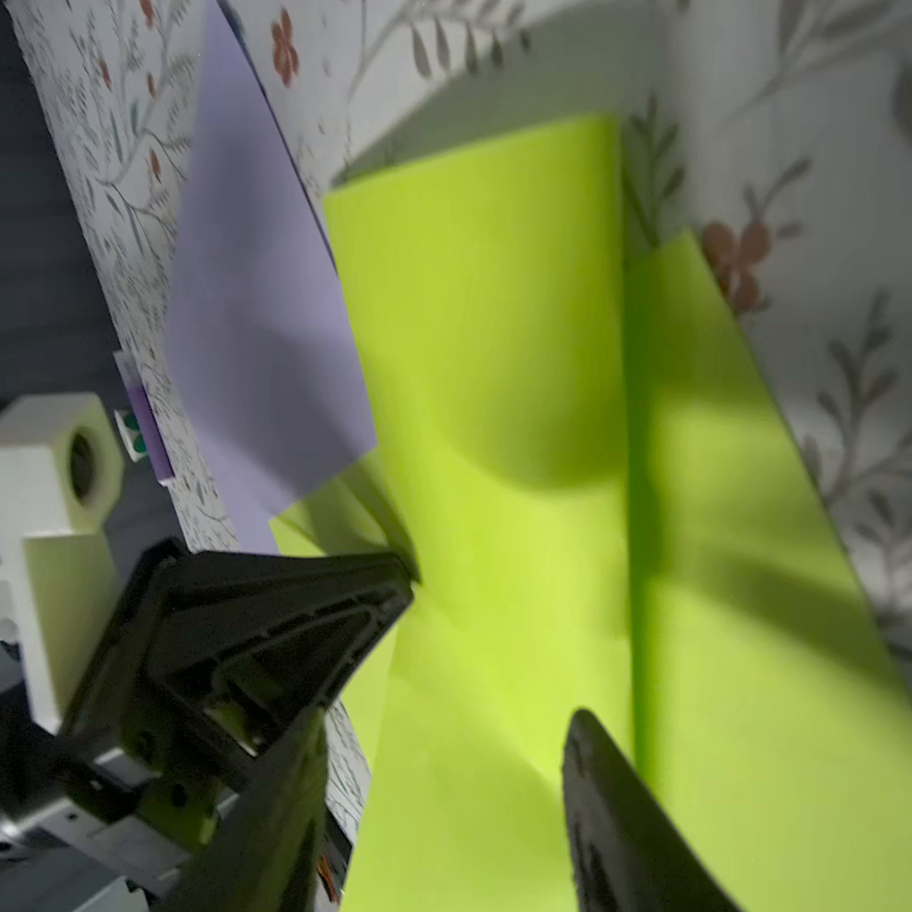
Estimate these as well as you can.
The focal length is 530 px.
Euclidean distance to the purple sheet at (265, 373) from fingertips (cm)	19.1
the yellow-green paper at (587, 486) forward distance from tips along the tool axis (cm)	2.7
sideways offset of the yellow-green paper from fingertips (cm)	right: 2.6
